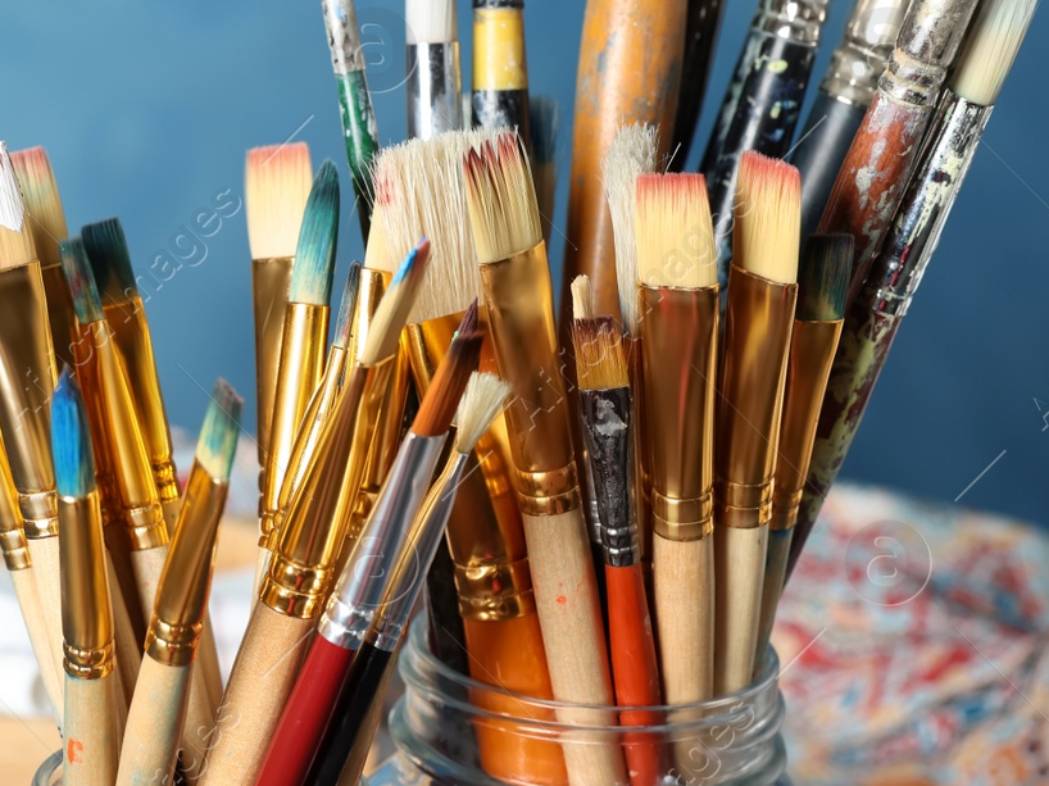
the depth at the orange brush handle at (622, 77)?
It's about 22 in away.

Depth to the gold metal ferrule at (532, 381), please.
Its depth is about 21 in.

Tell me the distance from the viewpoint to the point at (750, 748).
That's 21 in.

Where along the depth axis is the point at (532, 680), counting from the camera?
The point at (532, 680) sits about 21 in away.

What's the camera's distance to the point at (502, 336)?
21 in from the camera.

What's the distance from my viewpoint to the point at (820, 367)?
21 in.

